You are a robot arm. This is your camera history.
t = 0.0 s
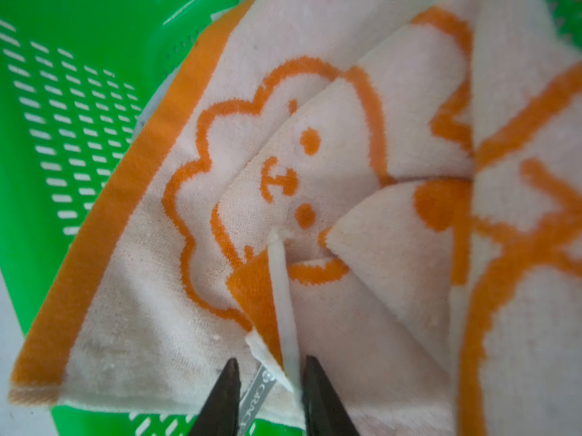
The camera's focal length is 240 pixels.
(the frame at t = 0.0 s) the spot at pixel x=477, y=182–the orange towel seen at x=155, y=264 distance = 0.125 metres
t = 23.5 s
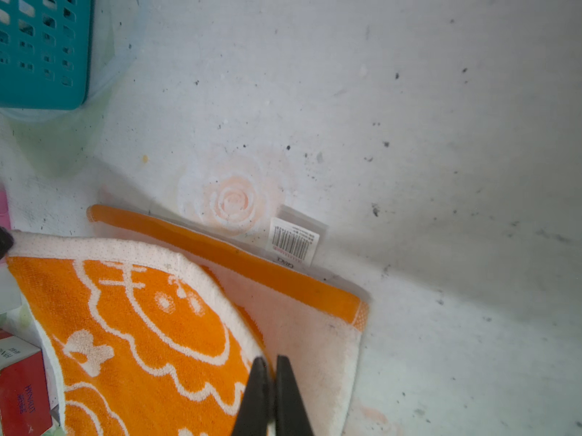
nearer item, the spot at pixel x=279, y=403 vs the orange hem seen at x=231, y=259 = the spot at pixel x=279, y=403
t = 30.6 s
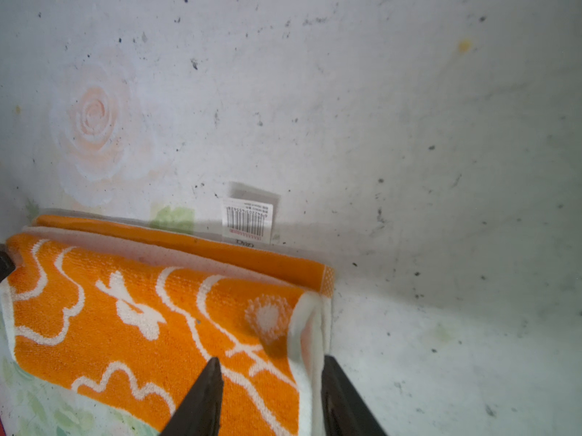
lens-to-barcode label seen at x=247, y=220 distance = 0.138 metres
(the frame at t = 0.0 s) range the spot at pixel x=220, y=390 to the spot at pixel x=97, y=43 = 0.190 metres
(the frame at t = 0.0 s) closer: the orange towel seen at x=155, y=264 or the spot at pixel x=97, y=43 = the orange towel seen at x=155, y=264
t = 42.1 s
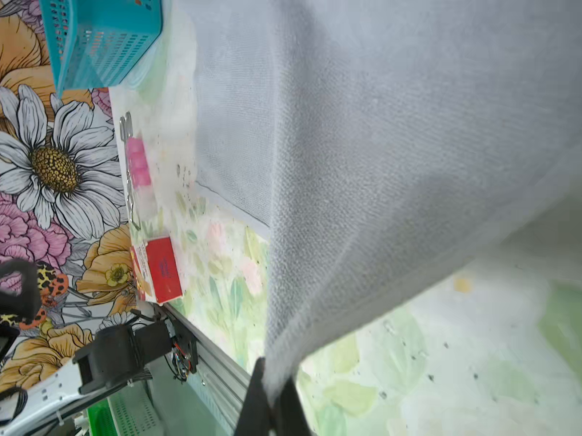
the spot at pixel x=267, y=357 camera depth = 0.086 metres
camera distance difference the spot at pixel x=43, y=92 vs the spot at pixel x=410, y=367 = 0.369 metres
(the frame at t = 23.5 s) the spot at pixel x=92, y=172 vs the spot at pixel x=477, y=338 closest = the spot at pixel x=477, y=338
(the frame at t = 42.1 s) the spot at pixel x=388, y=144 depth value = 0.131 metres
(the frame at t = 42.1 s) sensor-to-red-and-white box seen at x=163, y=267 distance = 0.400 metres
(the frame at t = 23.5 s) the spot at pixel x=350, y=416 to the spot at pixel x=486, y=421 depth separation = 0.023 metres
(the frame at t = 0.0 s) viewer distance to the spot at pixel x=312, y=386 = 0.076 metres
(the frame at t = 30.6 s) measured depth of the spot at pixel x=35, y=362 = 0.181 metres
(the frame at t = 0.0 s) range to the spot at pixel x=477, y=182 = 0.077 metres
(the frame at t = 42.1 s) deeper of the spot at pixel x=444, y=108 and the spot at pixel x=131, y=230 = the spot at pixel x=131, y=230
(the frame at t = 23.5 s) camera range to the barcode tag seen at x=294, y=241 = 0.146 metres
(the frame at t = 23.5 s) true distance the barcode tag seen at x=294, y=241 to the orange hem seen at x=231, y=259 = 0.045 metres
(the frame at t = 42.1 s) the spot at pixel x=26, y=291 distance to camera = 0.198 metres
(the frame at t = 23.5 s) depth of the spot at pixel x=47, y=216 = 0.243 metres
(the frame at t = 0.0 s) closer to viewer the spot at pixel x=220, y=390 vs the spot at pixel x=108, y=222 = the spot at pixel x=220, y=390
